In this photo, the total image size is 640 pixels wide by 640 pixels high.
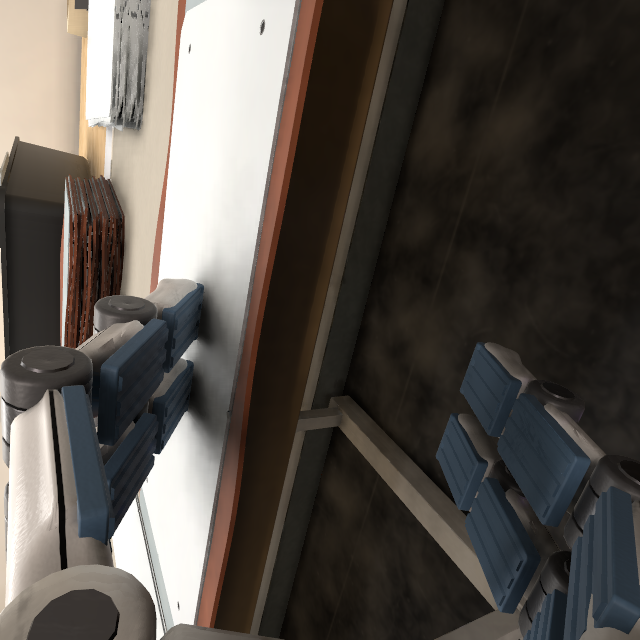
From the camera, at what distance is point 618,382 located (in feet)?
2.439

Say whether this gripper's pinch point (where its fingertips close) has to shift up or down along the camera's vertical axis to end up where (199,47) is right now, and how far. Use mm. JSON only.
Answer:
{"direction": "up", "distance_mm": 114}

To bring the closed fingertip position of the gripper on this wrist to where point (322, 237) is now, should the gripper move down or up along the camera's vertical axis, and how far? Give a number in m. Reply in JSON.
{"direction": "up", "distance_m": 0.047}

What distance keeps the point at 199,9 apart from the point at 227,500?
0.157 meters

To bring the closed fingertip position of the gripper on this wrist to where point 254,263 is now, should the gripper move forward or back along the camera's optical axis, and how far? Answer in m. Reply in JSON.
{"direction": "back", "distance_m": 0.035}

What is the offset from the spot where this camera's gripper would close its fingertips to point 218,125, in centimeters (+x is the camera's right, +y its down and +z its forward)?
(-3.2, -8.1, -1.2)

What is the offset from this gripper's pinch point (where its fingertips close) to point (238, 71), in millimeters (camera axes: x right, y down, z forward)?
(-24, -89, -26)

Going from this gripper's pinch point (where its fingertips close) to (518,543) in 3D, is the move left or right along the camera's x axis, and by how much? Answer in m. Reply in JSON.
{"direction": "right", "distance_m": 0.045}

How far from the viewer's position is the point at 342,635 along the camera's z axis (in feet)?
4.696

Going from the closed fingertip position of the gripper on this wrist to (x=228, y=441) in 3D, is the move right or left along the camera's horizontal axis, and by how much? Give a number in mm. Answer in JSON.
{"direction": "left", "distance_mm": 28}

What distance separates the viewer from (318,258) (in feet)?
0.425

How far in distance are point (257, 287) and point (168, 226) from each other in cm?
9.9

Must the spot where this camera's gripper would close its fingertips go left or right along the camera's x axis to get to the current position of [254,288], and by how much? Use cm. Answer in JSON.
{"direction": "left", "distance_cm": 1.9}

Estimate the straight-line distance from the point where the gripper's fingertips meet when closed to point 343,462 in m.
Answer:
1.354

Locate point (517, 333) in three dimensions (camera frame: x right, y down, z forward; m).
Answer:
(0.389, 0.027, 0.904)

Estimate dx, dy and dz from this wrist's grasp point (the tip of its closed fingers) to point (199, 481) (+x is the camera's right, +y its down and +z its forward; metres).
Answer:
(-0.042, 0.029, 0.002)

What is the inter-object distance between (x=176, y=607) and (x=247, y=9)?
0.657ft

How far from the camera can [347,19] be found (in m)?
0.107

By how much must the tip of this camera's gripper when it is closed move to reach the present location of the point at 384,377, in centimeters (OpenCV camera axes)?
(17.5, 13.4, 111.3)

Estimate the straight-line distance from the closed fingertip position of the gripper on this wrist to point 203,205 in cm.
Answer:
7.2
